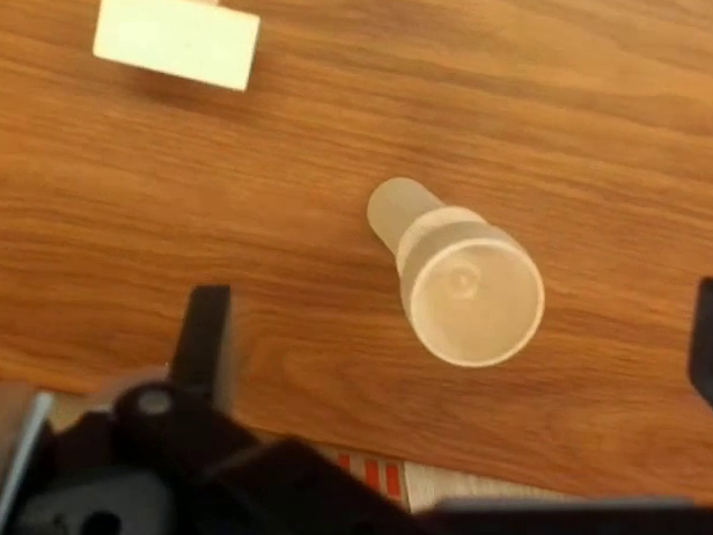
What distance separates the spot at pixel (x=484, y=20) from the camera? 38.2 centimeters
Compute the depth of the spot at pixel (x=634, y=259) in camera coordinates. 42.1 centimeters
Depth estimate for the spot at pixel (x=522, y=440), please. 44.7 centimeters
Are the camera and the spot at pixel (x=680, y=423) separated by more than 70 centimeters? no
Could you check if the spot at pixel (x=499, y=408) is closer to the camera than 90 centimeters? yes
